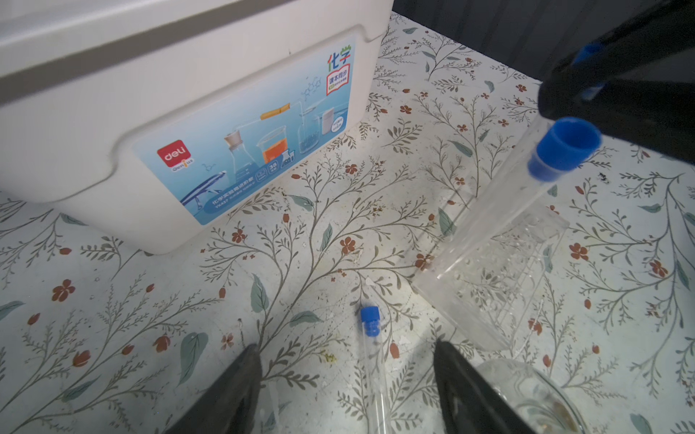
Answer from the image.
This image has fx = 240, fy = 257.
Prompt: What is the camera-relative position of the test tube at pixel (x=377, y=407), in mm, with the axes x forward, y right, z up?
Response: (180, 22, -132)

